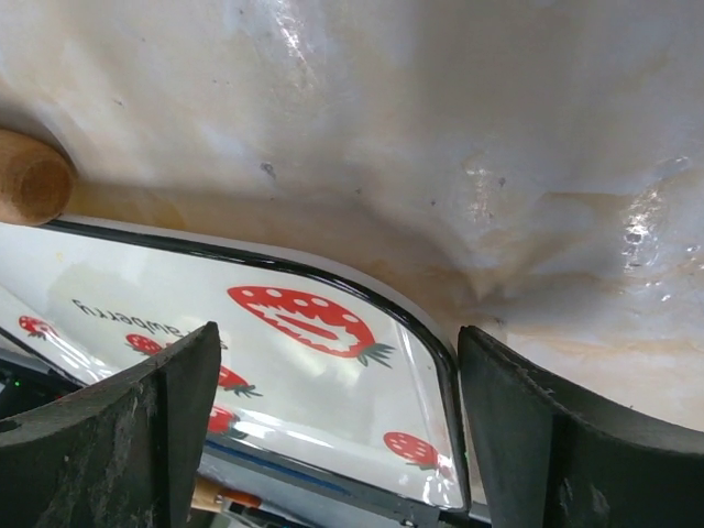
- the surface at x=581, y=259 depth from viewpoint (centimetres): 11.5
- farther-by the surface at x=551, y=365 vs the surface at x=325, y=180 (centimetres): 3.4
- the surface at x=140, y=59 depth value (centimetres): 11.3
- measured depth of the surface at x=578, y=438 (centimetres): 7.3
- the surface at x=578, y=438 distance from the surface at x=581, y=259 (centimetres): 5.5
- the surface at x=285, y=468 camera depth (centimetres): 47.6
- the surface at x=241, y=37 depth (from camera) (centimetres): 9.9
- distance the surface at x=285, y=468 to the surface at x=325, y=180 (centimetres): 42.3
